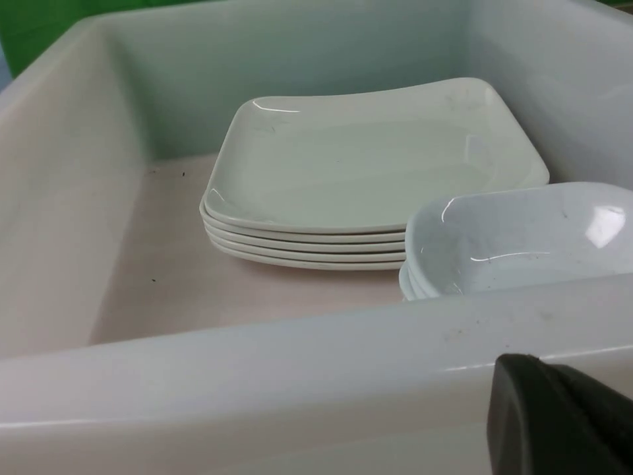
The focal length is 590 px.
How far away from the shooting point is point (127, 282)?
43.9cm

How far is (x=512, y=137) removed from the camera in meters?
0.470

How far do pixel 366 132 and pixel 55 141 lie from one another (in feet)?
0.849

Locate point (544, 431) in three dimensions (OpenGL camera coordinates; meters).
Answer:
(0.034, -0.029, -0.089)

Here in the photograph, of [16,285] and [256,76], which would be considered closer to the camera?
[16,285]

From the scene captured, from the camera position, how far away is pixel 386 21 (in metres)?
0.570

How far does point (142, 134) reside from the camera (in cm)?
59.3

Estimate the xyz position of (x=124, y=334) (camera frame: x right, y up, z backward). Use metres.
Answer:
(-0.126, -0.063, -0.390)

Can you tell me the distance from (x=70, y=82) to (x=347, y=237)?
0.797 ft

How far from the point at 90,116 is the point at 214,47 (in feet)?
0.492

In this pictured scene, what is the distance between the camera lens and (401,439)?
0.149 metres

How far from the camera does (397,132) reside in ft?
1.737

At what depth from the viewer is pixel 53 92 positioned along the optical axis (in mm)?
411

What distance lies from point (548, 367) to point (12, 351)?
0.282 metres

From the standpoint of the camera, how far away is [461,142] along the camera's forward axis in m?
0.501

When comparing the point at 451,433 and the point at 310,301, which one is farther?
the point at 310,301

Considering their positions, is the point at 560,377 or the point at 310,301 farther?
the point at 310,301

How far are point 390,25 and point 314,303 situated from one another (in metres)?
0.312

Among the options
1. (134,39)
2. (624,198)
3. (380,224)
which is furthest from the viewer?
(134,39)

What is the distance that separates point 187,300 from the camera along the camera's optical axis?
1.351 feet

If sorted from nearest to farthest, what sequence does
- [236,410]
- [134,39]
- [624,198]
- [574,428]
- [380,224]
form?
[574,428]
[236,410]
[624,198]
[380,224]
[134,39]

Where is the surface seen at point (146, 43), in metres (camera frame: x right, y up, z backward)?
(-0.158, 0.180, -0.557)

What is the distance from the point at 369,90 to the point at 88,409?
1.666 ft
